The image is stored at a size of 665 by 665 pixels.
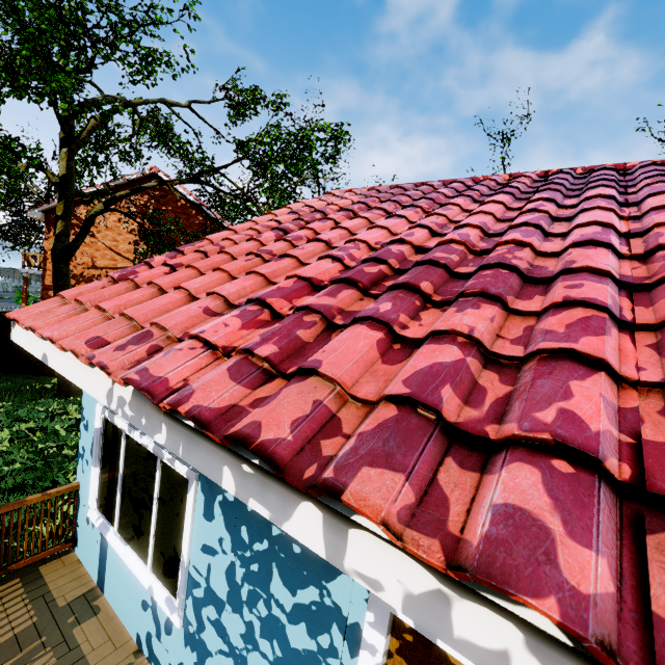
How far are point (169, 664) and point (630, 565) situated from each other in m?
3.84

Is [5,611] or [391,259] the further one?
[5,611]

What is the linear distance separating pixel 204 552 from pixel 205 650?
30.6 inches

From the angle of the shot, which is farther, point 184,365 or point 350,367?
point 184,365

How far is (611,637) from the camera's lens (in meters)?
0.73

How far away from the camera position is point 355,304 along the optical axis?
244cm

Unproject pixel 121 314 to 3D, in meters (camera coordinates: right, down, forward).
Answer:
(-1.86, -0.16, 2.93)

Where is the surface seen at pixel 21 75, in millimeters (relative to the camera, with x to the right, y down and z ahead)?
(-7926, -6550, 8469)

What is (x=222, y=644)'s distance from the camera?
8.28ft

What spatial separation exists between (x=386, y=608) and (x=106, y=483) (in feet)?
11.6

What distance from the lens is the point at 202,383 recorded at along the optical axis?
1.73 meters

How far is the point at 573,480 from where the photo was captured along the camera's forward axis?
3.27ft

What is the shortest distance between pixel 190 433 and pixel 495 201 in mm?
4032

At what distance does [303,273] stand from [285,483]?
1948 millimetres

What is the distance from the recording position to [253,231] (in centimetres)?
508

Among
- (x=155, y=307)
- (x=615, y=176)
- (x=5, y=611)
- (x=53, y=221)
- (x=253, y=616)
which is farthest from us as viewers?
(x=53, y=221)

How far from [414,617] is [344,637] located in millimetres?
1256

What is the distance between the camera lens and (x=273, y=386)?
5.94ft

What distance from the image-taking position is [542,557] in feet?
2.69

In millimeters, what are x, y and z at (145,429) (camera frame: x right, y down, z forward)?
(-1099, 573, 1960)

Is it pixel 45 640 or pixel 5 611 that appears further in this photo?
pixel 5 611

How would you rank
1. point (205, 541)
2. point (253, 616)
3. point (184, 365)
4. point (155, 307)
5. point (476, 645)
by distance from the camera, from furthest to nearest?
point (155, 307)
point (205, 541)
point (253, 616)
point (184, 365)
point (476, 645)

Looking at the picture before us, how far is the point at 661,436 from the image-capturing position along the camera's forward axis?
1142 mm
